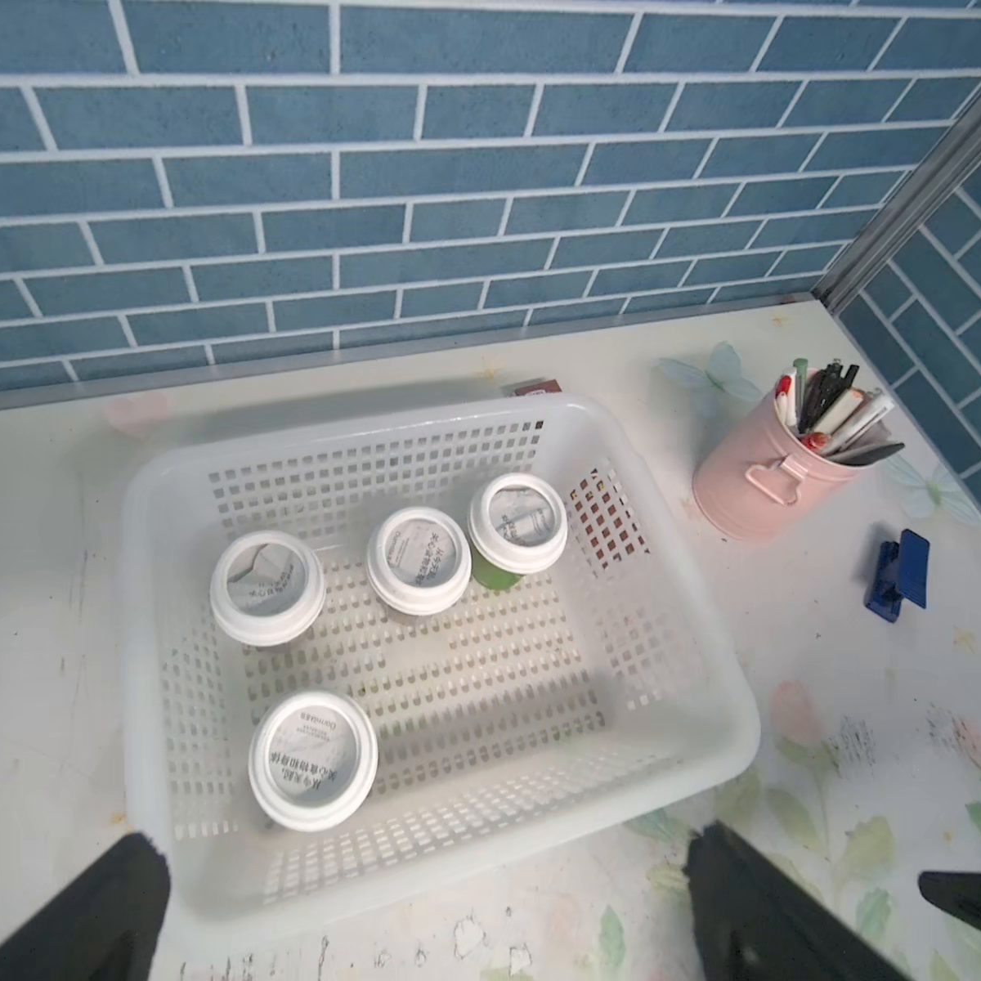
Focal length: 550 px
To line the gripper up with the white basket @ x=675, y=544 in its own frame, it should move 0.170 metres right and 0.091 metres down.
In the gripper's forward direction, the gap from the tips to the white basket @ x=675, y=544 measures 0.261 metres.
